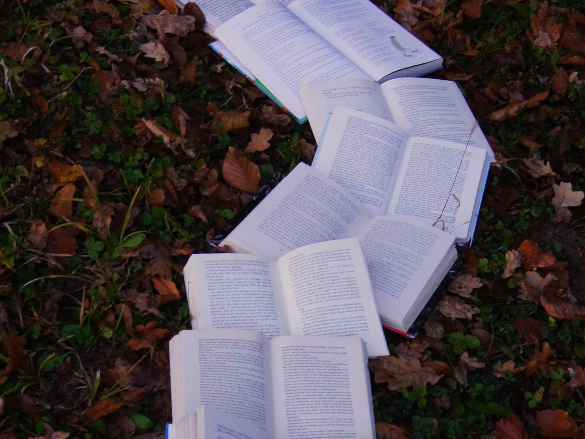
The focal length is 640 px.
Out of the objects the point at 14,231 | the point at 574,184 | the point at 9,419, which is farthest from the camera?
the point at 574,184

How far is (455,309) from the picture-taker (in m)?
2.52

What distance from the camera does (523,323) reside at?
2.50 metres

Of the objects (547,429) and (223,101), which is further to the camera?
(223,101)

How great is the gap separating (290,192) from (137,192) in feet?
2.03

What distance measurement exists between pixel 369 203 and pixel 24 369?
58.3 inches

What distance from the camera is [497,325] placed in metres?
2.50

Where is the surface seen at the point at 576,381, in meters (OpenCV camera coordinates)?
(1.07, 0.61, 2.37)

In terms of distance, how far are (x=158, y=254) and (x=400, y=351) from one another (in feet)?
3.27

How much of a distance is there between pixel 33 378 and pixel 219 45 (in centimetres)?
181

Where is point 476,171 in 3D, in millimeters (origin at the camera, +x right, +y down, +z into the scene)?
(824, -214, 2836)

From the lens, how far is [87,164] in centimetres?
272

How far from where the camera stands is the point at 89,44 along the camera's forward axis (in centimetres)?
310

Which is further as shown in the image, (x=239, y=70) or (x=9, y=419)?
(x=239, y=70)

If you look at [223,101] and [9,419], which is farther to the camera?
[223,101]

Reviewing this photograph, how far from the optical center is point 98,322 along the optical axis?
2340 millimetres

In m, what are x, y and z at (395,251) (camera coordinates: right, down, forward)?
(0.41, 0.13, 2.54)

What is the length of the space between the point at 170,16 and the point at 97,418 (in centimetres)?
197

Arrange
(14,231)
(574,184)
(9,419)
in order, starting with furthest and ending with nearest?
(574,184) → (14,231) → (9,419)

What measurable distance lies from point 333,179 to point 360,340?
31.7 inches

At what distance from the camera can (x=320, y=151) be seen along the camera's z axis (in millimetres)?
2866

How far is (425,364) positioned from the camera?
7.76 feet

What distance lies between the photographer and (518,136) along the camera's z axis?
3078mm
